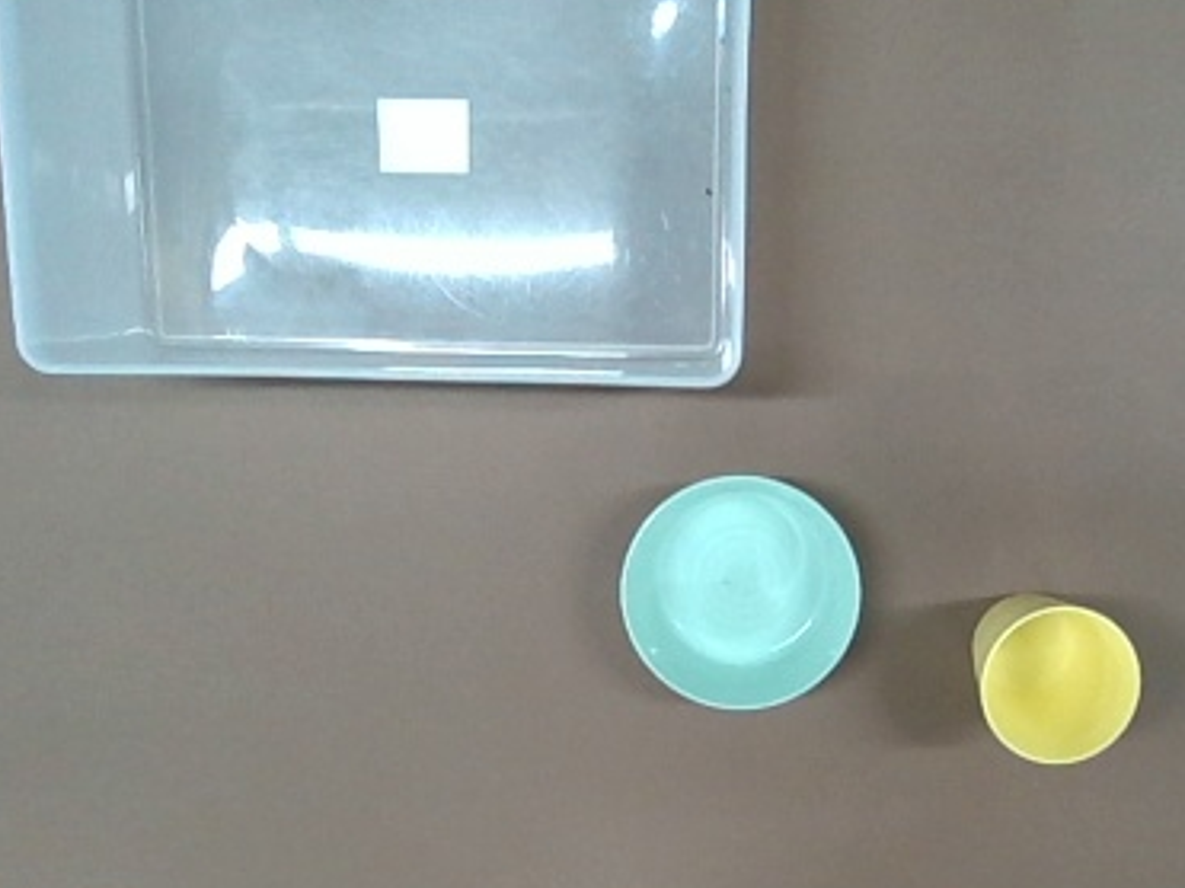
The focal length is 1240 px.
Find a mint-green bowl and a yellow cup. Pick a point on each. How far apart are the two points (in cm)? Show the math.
Mint-green bowl: pixel (739, 573), depth ≈ 65.7 cm
Yellow cup: pixel (1058, 669), depth ≈ 64.1 cm
Offset in the image plane ≈ 17.3 cm
Depth offset = 65.7 - 64.1 = 1.6 cm
Total distance = sqrt(offset in the image plane^2 + depth offset^2) = sqrt(17.3^2 + 1.6^2) = 17.4 cm
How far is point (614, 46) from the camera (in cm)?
60.9
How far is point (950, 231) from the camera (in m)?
0.625
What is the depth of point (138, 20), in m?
0.607
